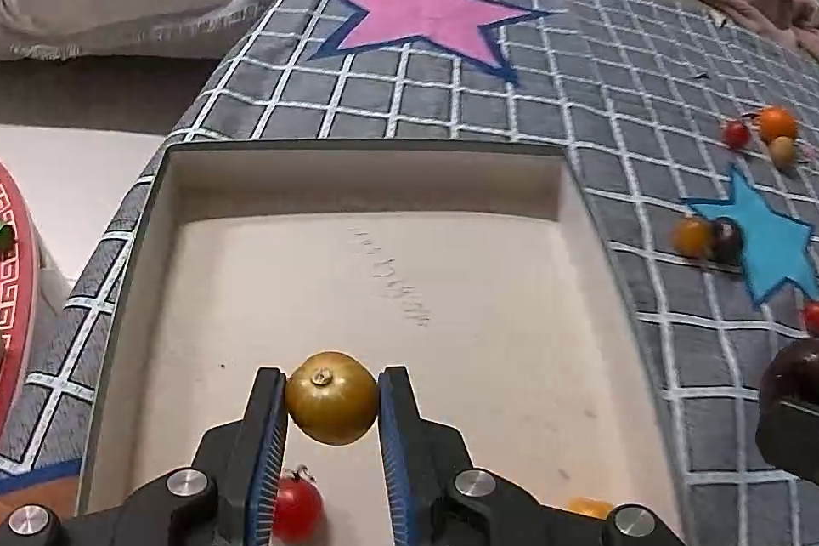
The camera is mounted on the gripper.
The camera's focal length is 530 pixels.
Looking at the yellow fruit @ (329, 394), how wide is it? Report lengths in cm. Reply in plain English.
Approximately 2.1 centimeters.
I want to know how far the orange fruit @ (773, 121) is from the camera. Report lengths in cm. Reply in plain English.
Estimated at 30.9 centimeters.
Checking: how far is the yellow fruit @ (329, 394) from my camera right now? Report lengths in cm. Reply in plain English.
11.0 centimeters or so.
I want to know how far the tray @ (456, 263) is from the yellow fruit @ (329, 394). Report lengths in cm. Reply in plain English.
It comes to 15.1 centimeters.
